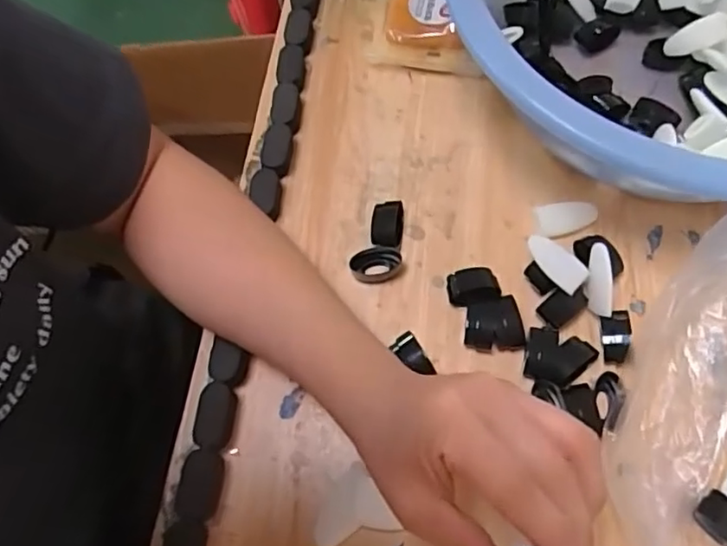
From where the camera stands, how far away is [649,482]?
32.9 cm

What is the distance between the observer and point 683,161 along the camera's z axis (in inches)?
11.60

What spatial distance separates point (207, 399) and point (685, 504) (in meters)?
0.280

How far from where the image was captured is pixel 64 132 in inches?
11.68

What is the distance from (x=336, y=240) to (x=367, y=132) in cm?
9.3

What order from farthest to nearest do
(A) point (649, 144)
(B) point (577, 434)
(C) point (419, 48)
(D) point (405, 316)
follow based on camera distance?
(C) point (419, 48) > (D) point (405, 316) > (A) point (649, 144) > (B) point (577, 434)

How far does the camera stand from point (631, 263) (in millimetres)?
396

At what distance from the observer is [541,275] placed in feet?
1.239

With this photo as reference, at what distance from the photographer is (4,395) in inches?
11.36

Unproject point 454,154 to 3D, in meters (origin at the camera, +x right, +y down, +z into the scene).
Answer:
(0.067, -0.087, 0.427)

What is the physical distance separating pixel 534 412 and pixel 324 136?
0.929ft

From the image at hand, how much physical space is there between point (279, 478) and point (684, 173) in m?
0.285

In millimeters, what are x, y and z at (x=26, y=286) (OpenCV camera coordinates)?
(-161, 6, 297)

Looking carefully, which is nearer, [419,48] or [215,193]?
[215,193]

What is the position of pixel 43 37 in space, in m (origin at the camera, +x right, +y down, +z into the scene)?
(-0.163, -0.121, 0.310)

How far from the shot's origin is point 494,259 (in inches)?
15.75

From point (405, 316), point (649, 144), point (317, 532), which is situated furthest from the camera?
point (405, 316)

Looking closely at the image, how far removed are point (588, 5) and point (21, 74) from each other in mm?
403

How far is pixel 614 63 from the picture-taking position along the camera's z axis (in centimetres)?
46.6

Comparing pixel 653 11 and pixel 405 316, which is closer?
pixel 405 316

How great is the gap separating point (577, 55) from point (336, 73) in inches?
7.83

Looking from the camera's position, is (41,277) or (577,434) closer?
(577,434)

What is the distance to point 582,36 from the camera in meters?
0.460
